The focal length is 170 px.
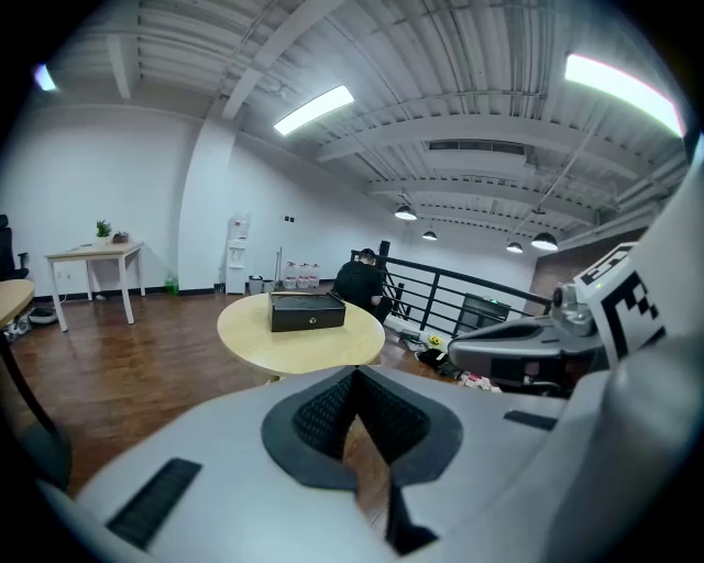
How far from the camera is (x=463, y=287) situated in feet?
15.896

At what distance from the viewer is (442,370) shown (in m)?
1.398

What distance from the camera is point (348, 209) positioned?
4.006m

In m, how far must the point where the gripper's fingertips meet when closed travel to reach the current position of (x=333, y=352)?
0.354

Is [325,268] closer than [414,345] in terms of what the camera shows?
No

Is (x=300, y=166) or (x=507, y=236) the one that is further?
(x=507, y=236)

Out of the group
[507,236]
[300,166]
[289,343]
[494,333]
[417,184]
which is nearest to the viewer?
[494,333]

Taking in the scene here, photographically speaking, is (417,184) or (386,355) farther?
(417,184)

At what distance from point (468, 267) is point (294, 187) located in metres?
5.533

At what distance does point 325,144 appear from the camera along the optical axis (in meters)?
2.659

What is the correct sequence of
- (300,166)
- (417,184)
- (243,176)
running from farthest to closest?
1. (417,184)
2. (300,166)
3. (243,176)

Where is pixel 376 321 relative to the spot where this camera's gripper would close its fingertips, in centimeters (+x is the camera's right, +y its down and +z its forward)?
(8.2, 11.1, 57.9)

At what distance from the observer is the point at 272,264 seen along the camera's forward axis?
2.935 m

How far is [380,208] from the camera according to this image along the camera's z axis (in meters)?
4.909

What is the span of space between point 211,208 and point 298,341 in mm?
2599

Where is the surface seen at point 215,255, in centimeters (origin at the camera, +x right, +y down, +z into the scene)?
(-218.4, -42.7, 211.3)

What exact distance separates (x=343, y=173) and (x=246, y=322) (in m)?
4.082

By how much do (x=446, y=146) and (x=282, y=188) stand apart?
9.151ft

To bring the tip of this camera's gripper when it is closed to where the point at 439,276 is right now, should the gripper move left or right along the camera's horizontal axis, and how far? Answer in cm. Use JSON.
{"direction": "right", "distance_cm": 104.0}

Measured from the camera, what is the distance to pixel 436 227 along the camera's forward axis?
5.432 metres

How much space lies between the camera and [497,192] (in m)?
2.460

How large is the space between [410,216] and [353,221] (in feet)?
5.052

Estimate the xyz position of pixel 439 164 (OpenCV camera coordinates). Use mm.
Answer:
(1336, -1894, 2143)

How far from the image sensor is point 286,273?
3.081 meters

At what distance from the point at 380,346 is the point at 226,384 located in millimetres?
1123

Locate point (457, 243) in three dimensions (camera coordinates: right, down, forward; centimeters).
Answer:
(347.2, -135.3, 508.2)

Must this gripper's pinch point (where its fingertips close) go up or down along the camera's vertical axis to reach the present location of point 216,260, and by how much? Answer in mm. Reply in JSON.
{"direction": "up", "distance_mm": 414}
